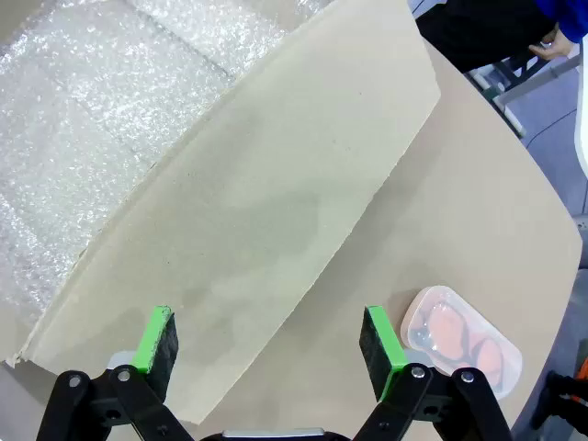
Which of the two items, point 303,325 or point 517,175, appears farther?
point 517,175

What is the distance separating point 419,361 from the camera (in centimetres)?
10.1

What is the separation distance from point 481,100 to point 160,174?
14.28 inches

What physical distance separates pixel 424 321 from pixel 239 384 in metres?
0.165

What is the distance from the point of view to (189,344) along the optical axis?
169 millimetres

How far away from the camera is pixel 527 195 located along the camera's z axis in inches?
13.11

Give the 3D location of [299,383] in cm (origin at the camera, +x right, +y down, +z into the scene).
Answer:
(0.4, 12.2, 23.9)

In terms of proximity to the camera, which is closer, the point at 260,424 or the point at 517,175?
the point at 260,424

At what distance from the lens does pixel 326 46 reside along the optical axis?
0.170m

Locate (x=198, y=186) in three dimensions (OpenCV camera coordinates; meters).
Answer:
(-0.043, -0.018, 0.146)

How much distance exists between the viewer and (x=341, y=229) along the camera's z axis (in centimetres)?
22.2

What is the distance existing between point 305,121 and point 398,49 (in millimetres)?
109

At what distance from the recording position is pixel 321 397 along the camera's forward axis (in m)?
0.242

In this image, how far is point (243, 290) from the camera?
18.3 centimetres

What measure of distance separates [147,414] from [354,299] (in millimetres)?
205

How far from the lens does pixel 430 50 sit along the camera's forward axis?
0.319 metres

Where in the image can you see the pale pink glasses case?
[461,341]

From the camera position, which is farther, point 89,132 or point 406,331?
point 406,331
